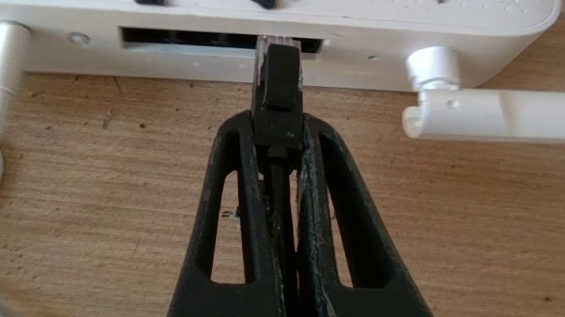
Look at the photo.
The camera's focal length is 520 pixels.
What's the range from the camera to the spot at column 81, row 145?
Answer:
5.9 inches
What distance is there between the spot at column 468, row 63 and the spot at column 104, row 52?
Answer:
4.1 inches
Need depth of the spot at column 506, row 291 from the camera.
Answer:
6.0 inches
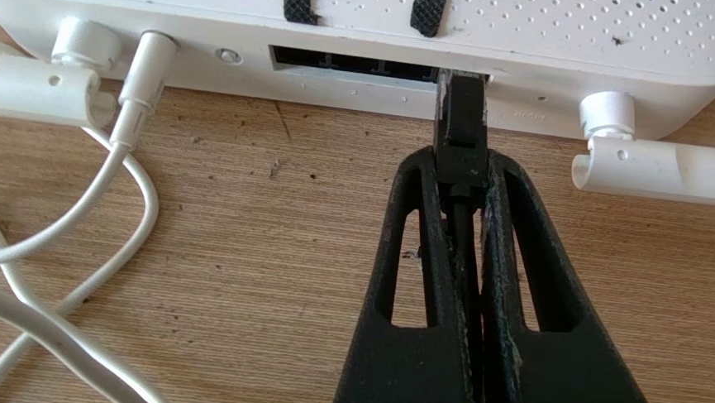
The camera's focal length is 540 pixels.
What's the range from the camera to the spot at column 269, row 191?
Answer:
6.0 inches
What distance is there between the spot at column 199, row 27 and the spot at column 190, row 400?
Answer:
3.5 inches
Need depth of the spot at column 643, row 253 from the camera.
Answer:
5.6 inches
